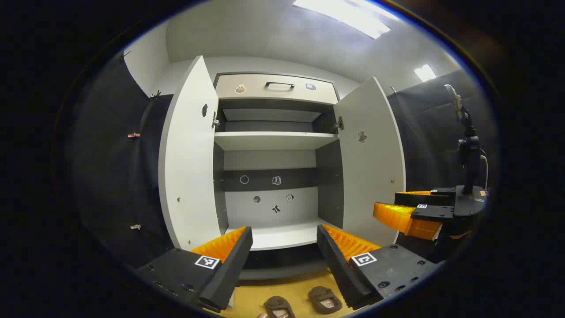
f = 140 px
the spot at pixel [344, 123] vs the spot at pixel [276, 189], which is further away
Options: the spot at pixel [276, 189] | the spot at pixel [344, 123]
the spot at pixel [276, 189]
Please determine how far apart the spot at pixel [344, 123] and the spot at pixel [330, 77] are.
Options: 3203 mm | 1876 mm
1876 mm
If you measured from the camera, how much farther would the spot at pixel [330, 77] be than the spot at pixel [274, 210]?
Options: 3021 mm | 1762 mm | 1027 mm
1027 mm
depth of the spot at pixel [375, 194]
Options: 341 mm | 176 mm
341 mm
How far into the scene is the spot at pixel [318, 181], counting from the camera?
Options: 217 mm | 735 mm | 326 mm | 489 mm
735 mm
How long would a straight line from the spot at pixel [276, 189] to the spot at pixel [375, 194] be?
Options: 179 mm | 293 mm | 109 mm | 480 mm
480 mm
distance camera the spot at pixel [306, 142]
Options: 618 mm | 978 mm
618 mm
Distance of the spot at pixel [318, 181] relative to the spot at pixel [306, 142]?
Options: 33 mm | 131 mm | 66 mm | 262 mm
262 mm
